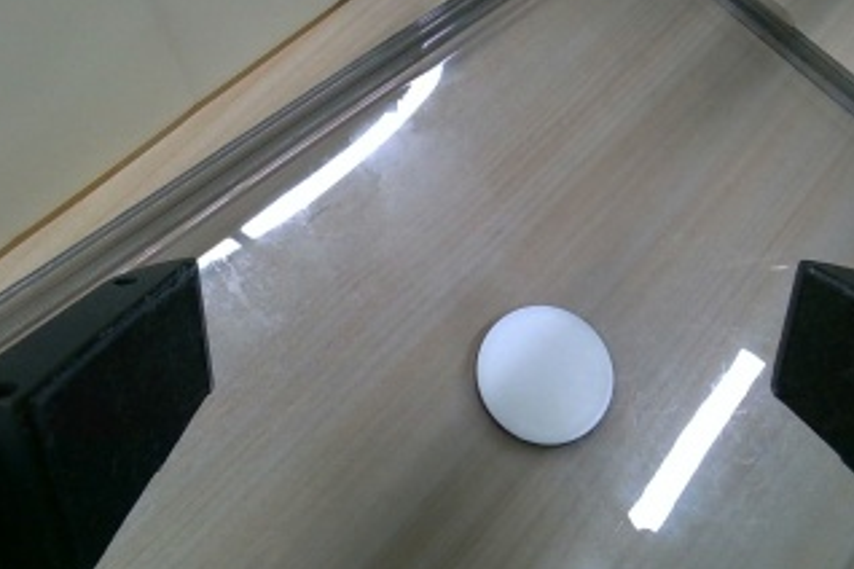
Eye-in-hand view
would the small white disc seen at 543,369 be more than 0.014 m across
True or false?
true

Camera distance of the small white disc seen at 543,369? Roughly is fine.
15 cm

